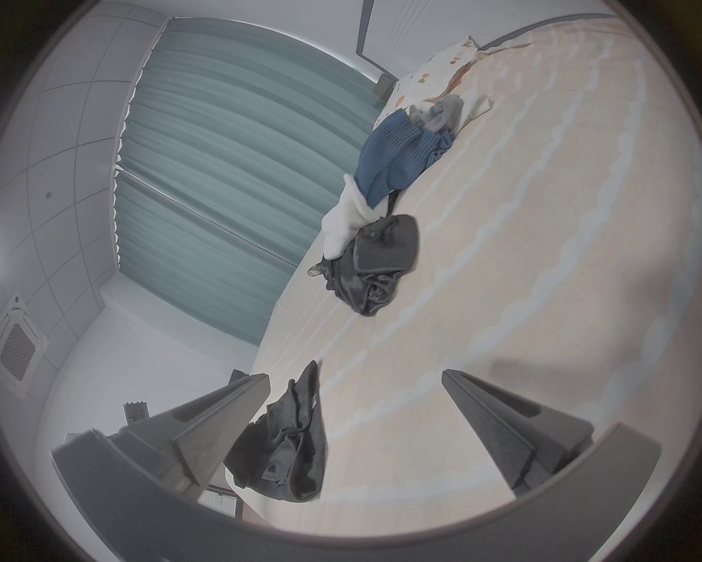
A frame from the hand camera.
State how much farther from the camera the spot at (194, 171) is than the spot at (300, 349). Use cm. 78.0 centimetres
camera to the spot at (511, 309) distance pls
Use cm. 10.1 centimetres
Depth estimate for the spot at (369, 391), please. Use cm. 18.4 centimetres
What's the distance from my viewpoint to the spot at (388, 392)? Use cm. 16.1 centimetres
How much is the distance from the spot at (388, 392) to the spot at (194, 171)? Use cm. 208.6 centimetres
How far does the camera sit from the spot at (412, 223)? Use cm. 26.2 centimetres
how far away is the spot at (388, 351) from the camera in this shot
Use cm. 19.2 centimetres
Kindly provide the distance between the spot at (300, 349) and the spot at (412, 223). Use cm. 38.9 centimetres
